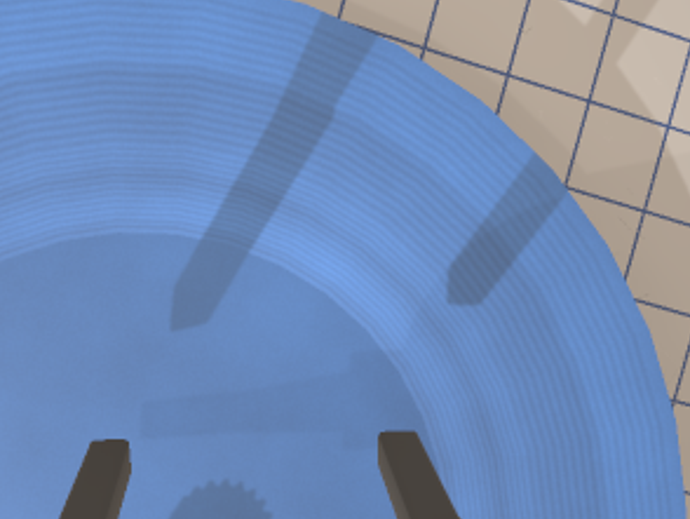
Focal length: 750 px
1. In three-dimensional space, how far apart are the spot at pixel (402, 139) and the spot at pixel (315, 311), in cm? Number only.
4.6
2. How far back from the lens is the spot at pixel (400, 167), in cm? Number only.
18.3
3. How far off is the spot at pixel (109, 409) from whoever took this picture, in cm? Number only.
17.6
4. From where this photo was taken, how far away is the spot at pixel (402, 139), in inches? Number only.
7.2
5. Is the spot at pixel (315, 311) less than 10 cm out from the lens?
No.
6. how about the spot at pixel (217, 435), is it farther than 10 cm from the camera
Yes.
